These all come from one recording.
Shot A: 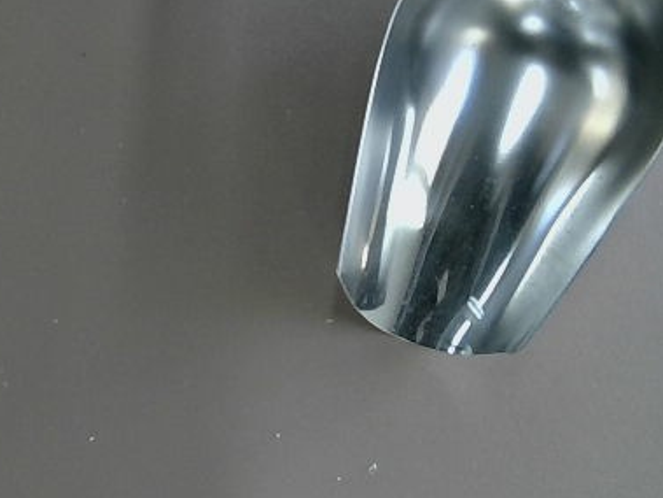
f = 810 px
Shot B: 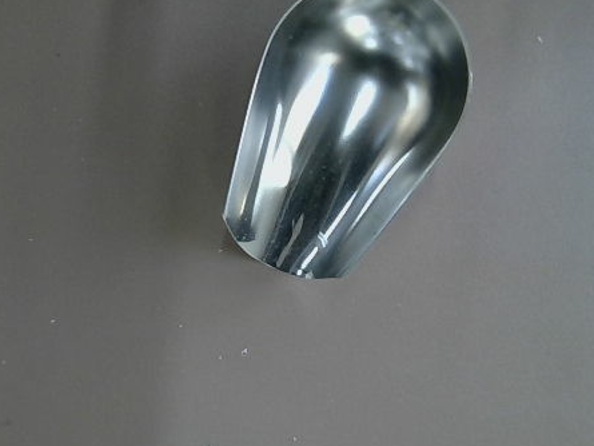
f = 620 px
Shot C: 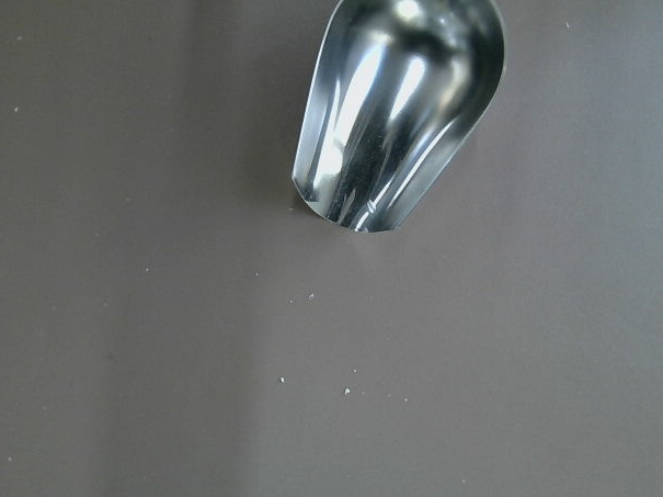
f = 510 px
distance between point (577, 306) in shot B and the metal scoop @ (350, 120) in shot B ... 16.0 centimeters
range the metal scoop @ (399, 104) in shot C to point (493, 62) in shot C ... 5.4 centimeters
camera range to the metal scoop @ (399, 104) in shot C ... 28.7 centimeters
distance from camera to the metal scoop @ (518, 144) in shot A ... 27.6 centimeters
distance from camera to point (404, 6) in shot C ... 27.5 centimeters
